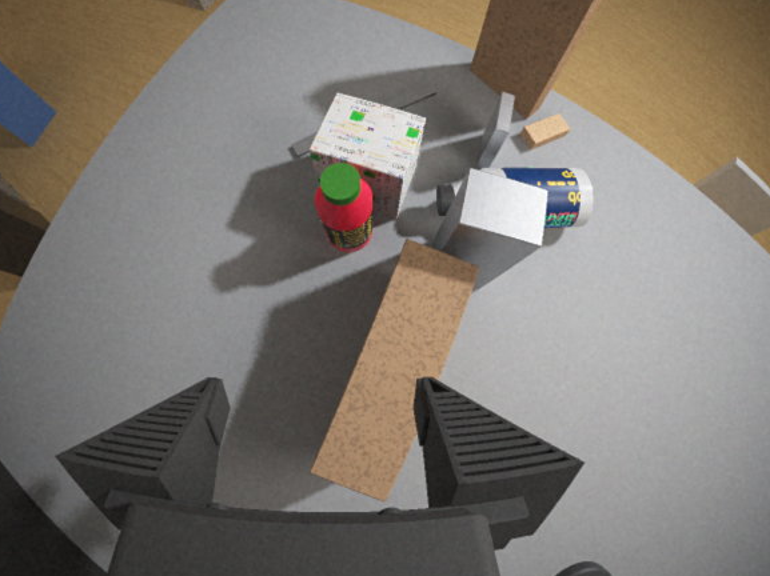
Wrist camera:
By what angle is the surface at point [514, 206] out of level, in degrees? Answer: Approx. 0°
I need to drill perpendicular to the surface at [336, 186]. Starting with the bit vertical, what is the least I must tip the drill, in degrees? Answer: Approx. 0°
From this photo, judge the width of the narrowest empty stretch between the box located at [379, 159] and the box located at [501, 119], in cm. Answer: Approx. 7 cm
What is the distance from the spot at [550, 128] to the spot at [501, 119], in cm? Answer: Approx. 11 cm
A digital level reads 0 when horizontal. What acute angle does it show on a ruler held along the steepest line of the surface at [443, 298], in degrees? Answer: Approx. 0°
